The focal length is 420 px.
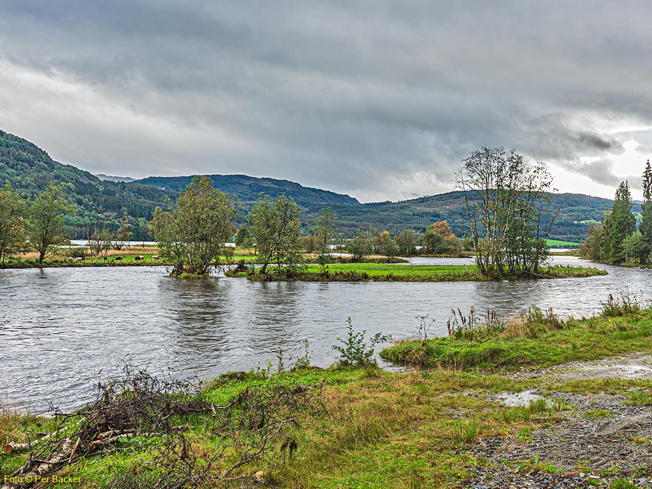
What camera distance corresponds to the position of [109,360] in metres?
17.4

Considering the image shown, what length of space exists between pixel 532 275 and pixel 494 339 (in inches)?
1971

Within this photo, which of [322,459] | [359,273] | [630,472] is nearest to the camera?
[630,472]

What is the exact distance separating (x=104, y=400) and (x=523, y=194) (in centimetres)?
6507

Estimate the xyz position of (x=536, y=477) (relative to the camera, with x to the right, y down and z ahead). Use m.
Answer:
(3.19, 3.53, 6.35)

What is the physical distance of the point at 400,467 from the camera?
7.13m

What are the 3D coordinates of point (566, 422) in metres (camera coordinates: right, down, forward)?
(5.14, 3.79, 8.95)

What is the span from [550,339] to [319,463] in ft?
48.9

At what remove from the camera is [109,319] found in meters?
27.5

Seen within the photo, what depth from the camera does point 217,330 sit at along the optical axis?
24.3 metres

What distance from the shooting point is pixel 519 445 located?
7.74m

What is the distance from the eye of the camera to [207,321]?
2704cm

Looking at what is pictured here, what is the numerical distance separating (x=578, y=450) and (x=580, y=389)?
541 centimetres

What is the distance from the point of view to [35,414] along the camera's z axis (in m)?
11.3

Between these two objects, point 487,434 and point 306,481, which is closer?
point 306,481

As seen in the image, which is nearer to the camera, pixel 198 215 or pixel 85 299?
pixel 85 299

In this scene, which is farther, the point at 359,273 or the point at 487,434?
the point at 359,273

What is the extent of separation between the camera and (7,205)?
68227 millimetres

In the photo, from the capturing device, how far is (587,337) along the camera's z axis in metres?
18.7

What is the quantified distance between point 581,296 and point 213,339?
3531cm

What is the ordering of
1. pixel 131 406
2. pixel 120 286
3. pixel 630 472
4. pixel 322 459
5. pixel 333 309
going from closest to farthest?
pixel 630 472
pixel 322 459
pixel 131 406
pixel 333 309
pixel 120 286

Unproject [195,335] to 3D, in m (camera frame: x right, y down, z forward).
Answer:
(-7.14, 4.98, 22.89)

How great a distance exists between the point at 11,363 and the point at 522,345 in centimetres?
2083
